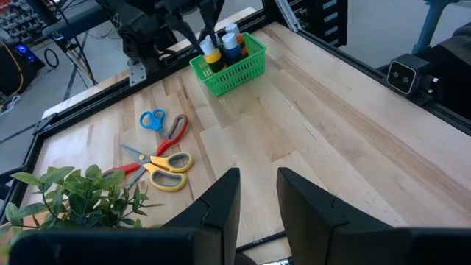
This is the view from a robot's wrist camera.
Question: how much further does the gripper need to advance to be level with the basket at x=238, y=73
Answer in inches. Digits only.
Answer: 16.4

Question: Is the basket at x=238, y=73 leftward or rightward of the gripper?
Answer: left

